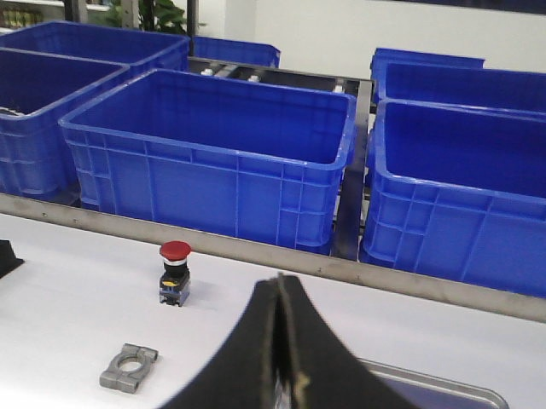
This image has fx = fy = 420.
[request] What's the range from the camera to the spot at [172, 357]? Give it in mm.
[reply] 454 mm.
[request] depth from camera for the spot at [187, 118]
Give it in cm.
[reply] 87.3 cm.
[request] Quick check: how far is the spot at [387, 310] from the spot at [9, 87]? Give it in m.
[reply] 0.929 m.
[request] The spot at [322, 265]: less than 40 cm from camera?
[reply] No.
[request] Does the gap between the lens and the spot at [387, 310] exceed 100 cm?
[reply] No.
